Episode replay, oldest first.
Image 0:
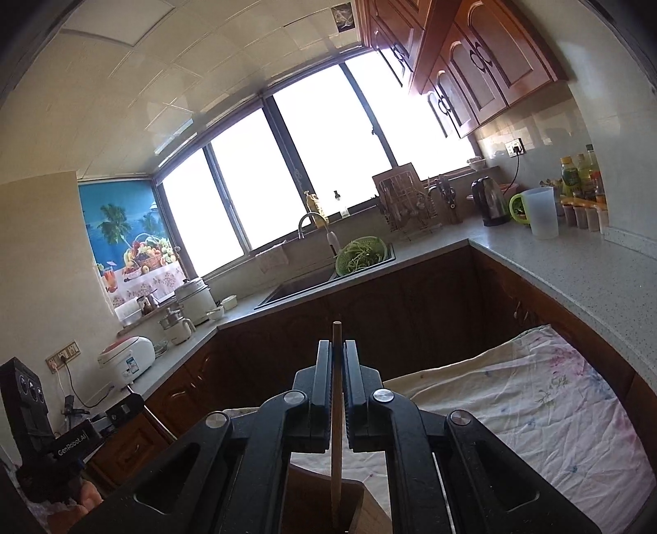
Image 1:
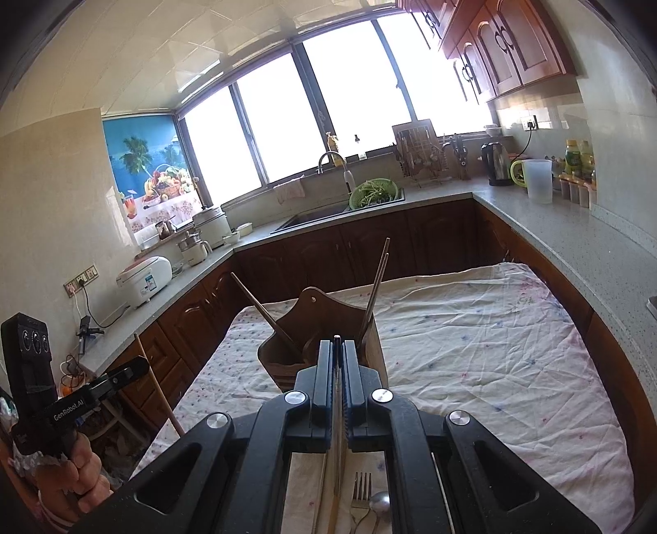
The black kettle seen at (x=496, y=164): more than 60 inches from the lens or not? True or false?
False.

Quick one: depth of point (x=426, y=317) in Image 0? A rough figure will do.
Roughly 45 inches.

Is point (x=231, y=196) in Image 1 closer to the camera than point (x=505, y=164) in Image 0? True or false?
False.

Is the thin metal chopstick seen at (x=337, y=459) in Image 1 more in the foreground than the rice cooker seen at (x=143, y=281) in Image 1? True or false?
True.

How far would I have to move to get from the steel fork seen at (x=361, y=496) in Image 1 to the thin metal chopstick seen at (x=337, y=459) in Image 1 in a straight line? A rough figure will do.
Roughly 3 inches.

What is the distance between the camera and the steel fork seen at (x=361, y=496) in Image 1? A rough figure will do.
Roughly 8 inches.

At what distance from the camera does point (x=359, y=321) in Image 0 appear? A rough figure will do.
Roughly 48 inches.

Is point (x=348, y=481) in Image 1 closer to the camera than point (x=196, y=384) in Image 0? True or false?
True.

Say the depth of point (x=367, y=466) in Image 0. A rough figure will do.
Roughly 12 inches.

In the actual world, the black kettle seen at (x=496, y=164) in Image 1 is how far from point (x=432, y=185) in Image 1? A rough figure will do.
Roughly 18 inches.

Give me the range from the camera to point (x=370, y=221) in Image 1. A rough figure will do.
Roughly 49 inches.

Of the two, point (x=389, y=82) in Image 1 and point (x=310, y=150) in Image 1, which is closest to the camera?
Point (x=389, y=82) in Image 1.

